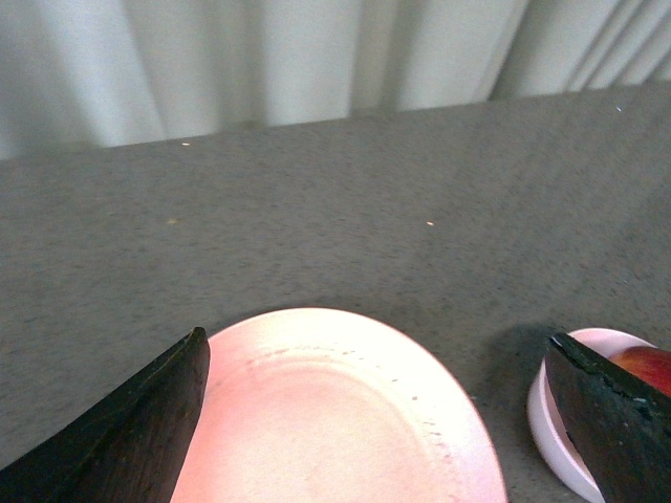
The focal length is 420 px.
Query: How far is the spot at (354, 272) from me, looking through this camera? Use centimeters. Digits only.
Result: 36.7
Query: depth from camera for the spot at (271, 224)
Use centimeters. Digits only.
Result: 39.4
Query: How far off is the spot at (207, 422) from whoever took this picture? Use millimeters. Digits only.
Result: 274
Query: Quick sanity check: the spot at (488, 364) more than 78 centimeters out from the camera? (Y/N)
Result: N
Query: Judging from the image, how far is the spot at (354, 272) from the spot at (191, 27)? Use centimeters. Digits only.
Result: 26.8
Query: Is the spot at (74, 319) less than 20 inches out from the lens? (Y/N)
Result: Y
